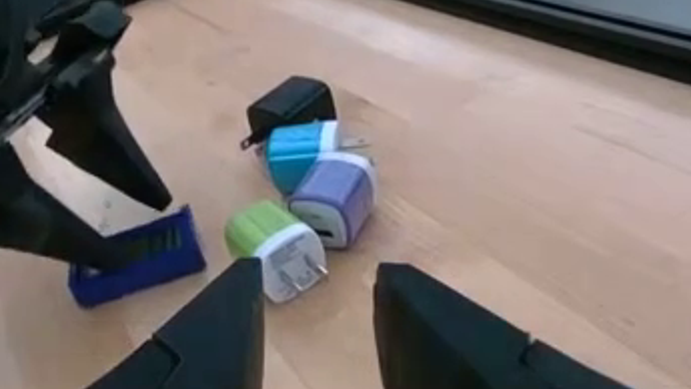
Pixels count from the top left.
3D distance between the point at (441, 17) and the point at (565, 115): 16.2 centimetres
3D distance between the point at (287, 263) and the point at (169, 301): 6.2 centimetres
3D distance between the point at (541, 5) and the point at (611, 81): 8.3 centimetres
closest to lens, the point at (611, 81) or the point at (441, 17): the point at (611, 81)
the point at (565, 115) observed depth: 35.4 centimetres
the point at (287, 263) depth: 26.6 centimetres
